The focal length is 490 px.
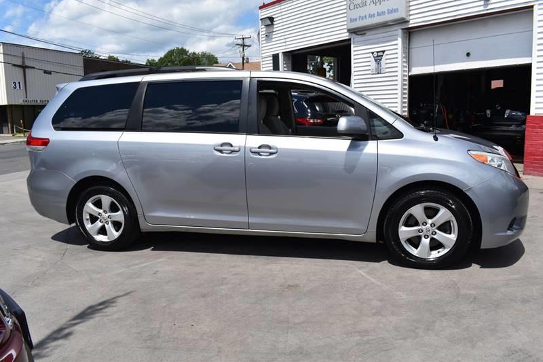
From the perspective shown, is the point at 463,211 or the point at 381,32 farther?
the point at 381,32

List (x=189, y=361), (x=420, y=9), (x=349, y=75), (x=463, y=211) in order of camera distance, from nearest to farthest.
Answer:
(x=189, y=361)
(x=463, y=211)
(x=420, y=9)
(x=349, y=75)

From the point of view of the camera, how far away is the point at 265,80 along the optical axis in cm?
498

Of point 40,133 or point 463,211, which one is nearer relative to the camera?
point 463,211

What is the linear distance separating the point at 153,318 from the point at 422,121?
11.6m

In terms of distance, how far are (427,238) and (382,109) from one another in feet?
4.27

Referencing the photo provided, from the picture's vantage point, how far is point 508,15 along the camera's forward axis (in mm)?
10109

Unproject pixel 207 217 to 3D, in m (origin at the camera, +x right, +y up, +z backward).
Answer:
(-0.66, -0.38, -5.03)

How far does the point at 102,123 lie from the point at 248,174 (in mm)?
1789

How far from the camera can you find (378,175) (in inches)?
178

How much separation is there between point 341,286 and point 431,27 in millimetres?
9150

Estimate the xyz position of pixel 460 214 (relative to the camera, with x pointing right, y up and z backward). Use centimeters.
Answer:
(171, -30, -440)

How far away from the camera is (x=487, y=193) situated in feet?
14.3

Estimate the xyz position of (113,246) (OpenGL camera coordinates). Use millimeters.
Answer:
(-1735, -717, -5359)

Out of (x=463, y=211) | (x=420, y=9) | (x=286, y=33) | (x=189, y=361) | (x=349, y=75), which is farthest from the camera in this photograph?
(x=349, y=75)

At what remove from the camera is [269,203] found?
4.81 meters

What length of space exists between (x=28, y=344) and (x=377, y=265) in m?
3.32

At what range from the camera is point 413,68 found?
40.2ft

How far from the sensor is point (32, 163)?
554cm

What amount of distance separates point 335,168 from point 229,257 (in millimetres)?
1507

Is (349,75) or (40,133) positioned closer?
(40,133)

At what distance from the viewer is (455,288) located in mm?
4133

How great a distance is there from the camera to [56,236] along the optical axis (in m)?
6.18
